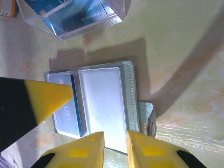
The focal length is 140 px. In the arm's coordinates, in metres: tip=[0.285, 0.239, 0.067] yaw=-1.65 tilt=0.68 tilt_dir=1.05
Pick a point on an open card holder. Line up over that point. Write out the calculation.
Open card holder: pixel (105, 105)
Spot straight below the gripper: (146, 113)
Error right in the picture ≈ -0.046 m
Error up in the picture ≈ 0.002 m
Picture right, in the arm's axes = (cos(yaw), sin(yaw)) = (cos(-1.65), sin(-1.65)) = (-0.079, -0.997)
Picture up, in the arm's axes = (-sin(yaw), cos(yaw)) = (0.997, -0.079)
Move = error right · picture right + error up · picture up = -0.046 · (-0.079, -0.997) + 0.002 · (0.997, -0.079) = (0.006, 0.046) m
Target = tip + move = (0.285, 0.239) + (0.006, 0.046) = (0.291, 0.285) m
Distance to move = √(0.006² + 0.046²) = 0.046 m
Lined up already (within 0.02 m)? 0.046 ≥ 0.02, so no
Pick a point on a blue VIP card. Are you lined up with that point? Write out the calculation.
Blue VIP card: pixel (64, 117)
Spot straight below the gripper: (146, 113)
Error right in the picture ≈ -0.118 m
Error up in the picture ≈ -0.026 m
Picture right, in the arm's axes = (cos(yaw), sin(yaw)) = (cos(-1.65), sin(-1.65)) = (-0.079, -0.997)
Picture up, in the arm's axes = (-sin(yaw), cos(yaw)) = (0.997, -0.079)
Move = error right · picture right + error up · picture up = -0.118 · (-0.079, -0.997) + (-0.026) · (0.997, -0.079) = (-0.017, 0.120) m
Target = tip + move = (0.285, 0.239) + (-0.017, 0.120) = (0.268, 0.359) m
Distance to move = √((-0.017)² + 0.120²) = 0.121 m
Lined up (within 0.02 m)? 0.121 ≥ 0.02, so no
